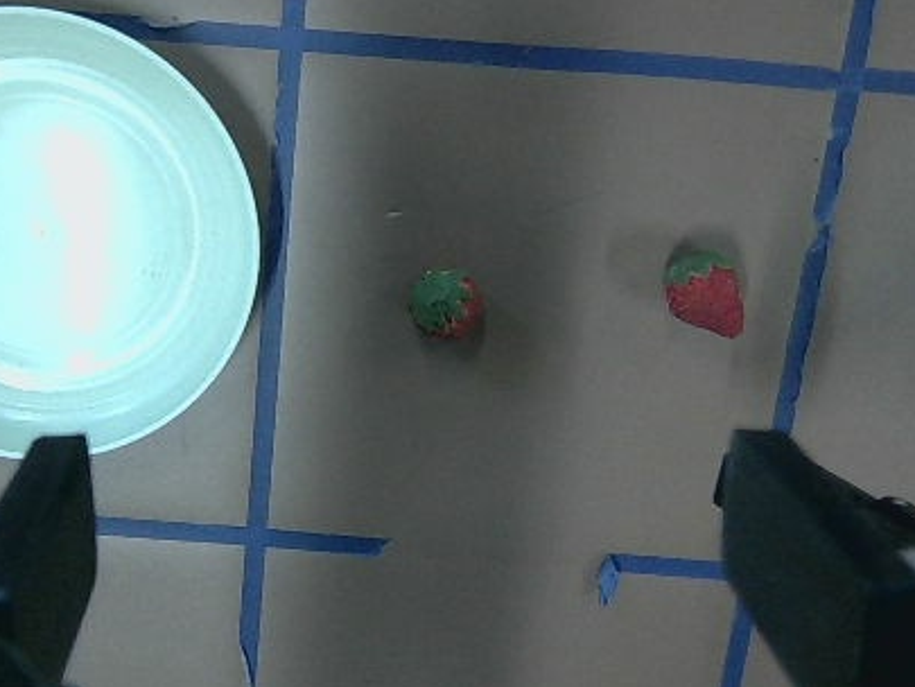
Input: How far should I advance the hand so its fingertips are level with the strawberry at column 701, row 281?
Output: 28.1 centimetres
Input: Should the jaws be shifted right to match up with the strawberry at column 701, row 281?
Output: Yes
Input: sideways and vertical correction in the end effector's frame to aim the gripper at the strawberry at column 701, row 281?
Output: 13.7 centimetres right / 5.0 centimetres down
